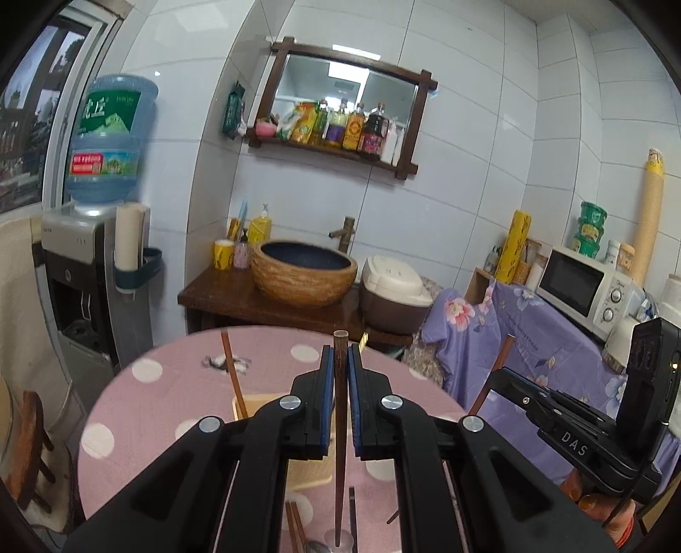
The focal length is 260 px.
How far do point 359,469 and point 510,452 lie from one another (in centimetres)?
40.1

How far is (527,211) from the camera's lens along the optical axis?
3.677 ft

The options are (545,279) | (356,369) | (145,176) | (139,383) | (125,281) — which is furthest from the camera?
(545,279)

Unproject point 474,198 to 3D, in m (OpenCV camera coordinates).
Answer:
(0.680, -0.441, 1.149)

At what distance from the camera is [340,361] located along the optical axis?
11.4cm

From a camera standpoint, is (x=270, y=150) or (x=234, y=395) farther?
(x=270, y=150)

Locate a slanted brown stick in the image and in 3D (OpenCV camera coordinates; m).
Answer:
[504,353], at (0.128, 0.053, 0.171)

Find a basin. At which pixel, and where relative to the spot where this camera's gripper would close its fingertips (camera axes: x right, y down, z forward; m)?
[304, 272], offset (-0.105, -0.074, 0.633)

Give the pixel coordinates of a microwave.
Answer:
(583, 289)

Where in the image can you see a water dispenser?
[85, 272]

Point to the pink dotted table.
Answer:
[170, 408]

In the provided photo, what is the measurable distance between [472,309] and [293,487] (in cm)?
81.7

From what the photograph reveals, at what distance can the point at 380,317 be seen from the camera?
79.9 cm

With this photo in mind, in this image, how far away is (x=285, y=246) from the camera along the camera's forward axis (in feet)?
3.398

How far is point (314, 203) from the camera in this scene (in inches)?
43.63

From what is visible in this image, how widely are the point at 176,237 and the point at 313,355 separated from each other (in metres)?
0.576

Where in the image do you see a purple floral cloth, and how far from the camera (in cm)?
[475, 347], 82.7 cm

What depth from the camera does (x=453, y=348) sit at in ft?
2.664

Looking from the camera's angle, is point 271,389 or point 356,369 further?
point 271,389

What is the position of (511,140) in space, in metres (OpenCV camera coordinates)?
(0.934, -0.792, 1.033)

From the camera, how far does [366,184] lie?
1.097 m

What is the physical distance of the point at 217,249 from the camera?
3.151 feet

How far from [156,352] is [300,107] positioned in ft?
3.309
